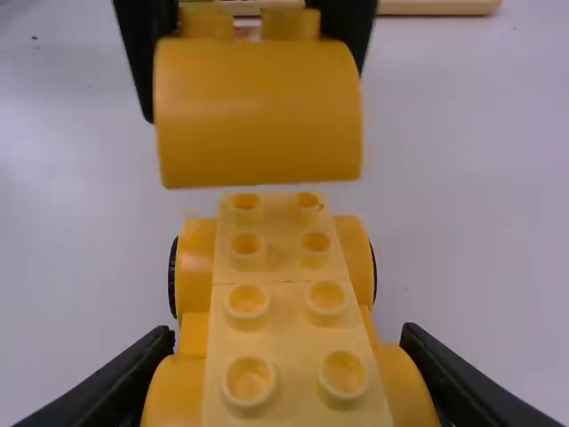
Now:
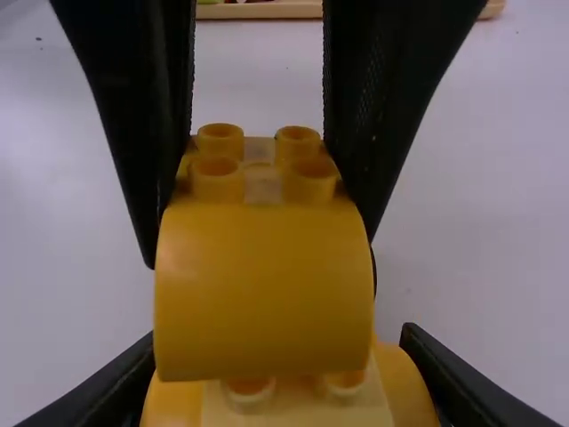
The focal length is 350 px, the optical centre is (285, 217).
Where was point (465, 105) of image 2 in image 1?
[463, 103]
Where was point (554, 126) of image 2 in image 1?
[552, 124]
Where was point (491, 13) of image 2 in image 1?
[489, 10]
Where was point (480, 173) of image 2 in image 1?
[479, 171]
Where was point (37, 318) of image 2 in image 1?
[40, 319]
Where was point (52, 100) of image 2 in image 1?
[50, 99]
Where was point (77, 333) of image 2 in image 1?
[80, 334]
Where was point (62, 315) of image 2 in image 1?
[64, 316]
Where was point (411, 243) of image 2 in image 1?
[410, 241]
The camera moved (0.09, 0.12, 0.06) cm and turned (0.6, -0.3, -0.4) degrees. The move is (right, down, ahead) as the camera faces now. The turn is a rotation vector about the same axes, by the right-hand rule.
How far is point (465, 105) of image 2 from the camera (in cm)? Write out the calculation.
In image 1: (463, 103)
Lens distortion: small
Corrected for the turn = (463, 103) rotated by (-0.6, 0.3, 0.4) degrees = (465, 108)
Disparity in y = 108 - 105 = 3 px, too small to triangulate
Depth ≈ 23.1 cm
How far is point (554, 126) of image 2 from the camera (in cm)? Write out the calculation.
In image 1: (552, 124)
Lens distortion: small
Corrected for the turn = (552, 124) rotated by (-0.6, 0.3, 0.4) degrees = (555, 129)
Disparity in y = 129 - 126 = 3 px, too small to triangulate
Depth ≈ 21.4 cm
